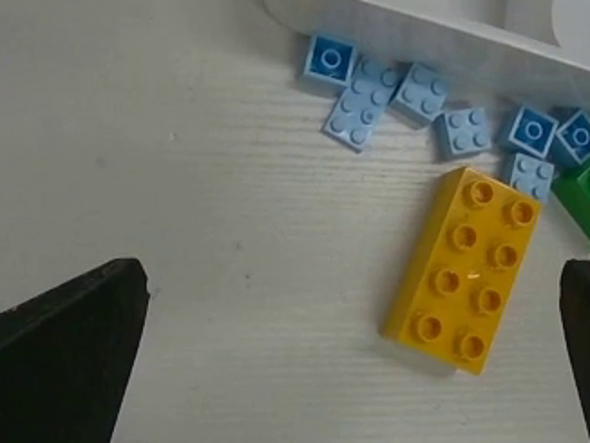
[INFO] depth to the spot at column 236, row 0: 24.6cm
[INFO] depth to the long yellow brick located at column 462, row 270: 23.2cm
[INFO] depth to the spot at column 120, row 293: 14.3cm
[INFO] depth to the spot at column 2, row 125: 23.2cm
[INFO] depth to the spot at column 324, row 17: 22.6cm
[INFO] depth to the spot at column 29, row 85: 23.4cm
